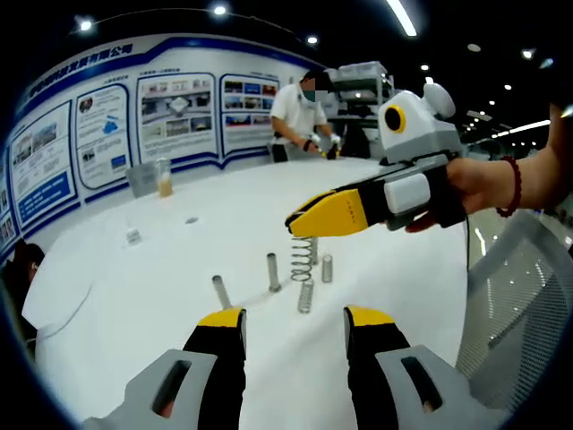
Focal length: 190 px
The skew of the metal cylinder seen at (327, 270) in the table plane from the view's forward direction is 11°.
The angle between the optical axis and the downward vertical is 67°.
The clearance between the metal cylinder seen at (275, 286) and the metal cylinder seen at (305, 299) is 0.03 m.
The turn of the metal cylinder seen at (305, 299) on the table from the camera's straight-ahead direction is 12°.
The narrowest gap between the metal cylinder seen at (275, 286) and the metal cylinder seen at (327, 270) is 0.06 m.
